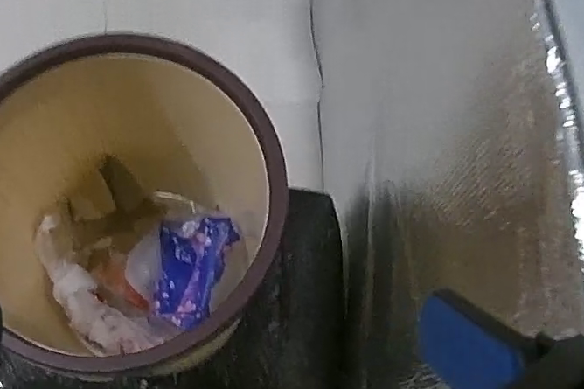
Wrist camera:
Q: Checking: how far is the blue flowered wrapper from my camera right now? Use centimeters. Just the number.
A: 61.5
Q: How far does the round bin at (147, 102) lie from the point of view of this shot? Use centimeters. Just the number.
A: 53.6
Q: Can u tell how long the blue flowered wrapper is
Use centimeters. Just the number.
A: 10.4
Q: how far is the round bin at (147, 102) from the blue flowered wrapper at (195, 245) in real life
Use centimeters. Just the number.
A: 15.7
